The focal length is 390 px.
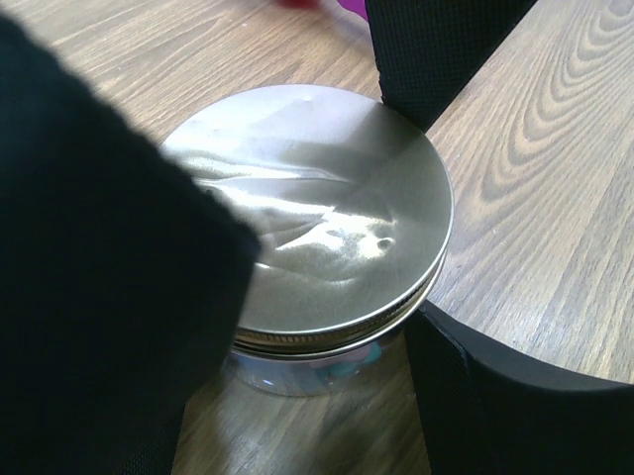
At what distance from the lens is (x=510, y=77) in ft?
0.75

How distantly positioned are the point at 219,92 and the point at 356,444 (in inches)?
7.51

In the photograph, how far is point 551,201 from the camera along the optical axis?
0.18 metres

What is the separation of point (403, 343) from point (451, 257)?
0.147 feet

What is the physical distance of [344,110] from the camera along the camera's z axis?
0.367 ft

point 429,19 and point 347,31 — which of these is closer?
point 429,19

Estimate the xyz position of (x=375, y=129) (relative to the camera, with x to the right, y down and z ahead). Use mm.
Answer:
(16, -31, 108)

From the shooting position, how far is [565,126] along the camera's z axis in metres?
0.21

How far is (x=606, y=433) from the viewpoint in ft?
0.16

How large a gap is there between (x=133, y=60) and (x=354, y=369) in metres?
0.22

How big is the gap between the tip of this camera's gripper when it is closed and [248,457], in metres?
0.06

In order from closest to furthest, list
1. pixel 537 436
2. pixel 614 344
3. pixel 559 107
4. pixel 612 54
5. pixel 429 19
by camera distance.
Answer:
pixel 537 436, pixel 429 19, pixel 614 344, pixel 559 107, pixel 612 54

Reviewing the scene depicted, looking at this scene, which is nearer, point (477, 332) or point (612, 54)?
point (477, 332)

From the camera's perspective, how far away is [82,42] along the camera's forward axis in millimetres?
243

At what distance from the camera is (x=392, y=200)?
0.10m

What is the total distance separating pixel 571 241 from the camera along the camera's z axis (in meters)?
0.17

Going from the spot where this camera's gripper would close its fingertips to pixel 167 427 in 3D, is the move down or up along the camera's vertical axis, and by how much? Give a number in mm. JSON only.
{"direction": "down", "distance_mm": 34}

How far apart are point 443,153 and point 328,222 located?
12.9 centimetres

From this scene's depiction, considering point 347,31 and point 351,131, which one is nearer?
point 351,131

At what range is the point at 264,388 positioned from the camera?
139 millimetres

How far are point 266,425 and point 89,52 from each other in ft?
0.80

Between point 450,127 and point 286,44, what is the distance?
4.59 inches

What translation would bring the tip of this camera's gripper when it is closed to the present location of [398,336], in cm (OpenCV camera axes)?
(3.7, 1.8, 0.1)

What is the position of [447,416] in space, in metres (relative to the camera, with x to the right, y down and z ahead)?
(0.032, 0.044, 0.098)

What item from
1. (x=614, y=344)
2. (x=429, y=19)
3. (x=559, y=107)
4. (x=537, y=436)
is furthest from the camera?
(x=559, y=107)

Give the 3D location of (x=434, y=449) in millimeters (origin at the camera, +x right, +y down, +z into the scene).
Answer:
(32, 59, 109)

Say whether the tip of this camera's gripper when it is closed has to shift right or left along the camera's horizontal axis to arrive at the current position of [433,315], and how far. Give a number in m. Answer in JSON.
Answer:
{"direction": "right", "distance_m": 0.039}
